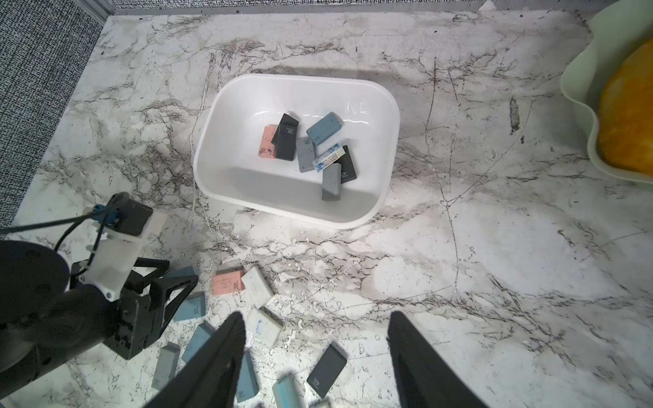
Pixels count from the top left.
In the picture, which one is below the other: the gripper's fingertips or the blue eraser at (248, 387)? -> The blue eraser at (248, 387).
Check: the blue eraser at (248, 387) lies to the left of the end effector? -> Yes.
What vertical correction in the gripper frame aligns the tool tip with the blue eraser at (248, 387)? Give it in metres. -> Down 0.224 metres.
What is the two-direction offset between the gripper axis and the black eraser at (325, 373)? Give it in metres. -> Right 0.007 metres; down 0.196 metres.
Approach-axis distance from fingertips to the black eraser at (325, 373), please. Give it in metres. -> 0.088 metres.
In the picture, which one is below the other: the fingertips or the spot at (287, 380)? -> The spot at (287, 380).
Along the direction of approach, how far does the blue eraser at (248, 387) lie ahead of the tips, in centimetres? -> 8.8 centimetres.
